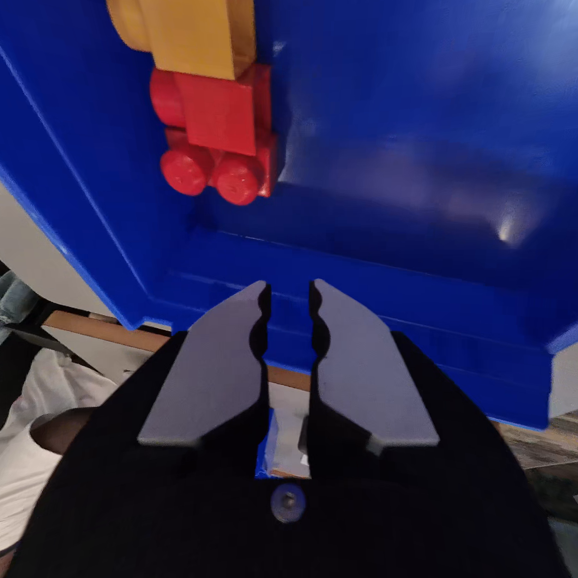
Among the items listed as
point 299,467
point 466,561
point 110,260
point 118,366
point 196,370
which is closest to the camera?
point 466,561

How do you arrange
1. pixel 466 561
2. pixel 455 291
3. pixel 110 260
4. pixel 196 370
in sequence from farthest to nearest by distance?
pixel 455 291 > pixel 110 260 > pixel 196 370 > pixel 466 561

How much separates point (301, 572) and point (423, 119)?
0.603 feet

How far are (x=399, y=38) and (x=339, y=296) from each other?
119mm

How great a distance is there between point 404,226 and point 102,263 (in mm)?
192

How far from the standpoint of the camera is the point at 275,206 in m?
0.215

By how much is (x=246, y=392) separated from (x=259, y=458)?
481 mm

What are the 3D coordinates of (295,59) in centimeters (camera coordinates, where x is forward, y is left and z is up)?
(14.7, -0.3, 11.2)

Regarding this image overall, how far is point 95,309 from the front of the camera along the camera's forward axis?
0.443m

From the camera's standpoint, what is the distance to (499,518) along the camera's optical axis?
0.047 m

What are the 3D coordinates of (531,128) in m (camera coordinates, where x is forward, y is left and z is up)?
(0.143, -0.119, 0.078)

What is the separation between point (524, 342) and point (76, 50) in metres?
0.293

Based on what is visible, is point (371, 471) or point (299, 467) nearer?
point (371, 471)

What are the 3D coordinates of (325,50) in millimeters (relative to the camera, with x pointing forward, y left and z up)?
(141, -18, 112)

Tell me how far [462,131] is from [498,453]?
15.5 centimetres

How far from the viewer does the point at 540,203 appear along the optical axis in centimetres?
16.6

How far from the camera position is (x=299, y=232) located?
0.227 metres

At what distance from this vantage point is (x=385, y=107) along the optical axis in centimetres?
15.2

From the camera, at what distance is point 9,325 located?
767mm

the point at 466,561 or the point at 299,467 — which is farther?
the point at 299,467

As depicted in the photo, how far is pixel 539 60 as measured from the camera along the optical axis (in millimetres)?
125

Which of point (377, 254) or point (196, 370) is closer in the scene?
point (196, 370)

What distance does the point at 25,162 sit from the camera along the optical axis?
4.64 inches
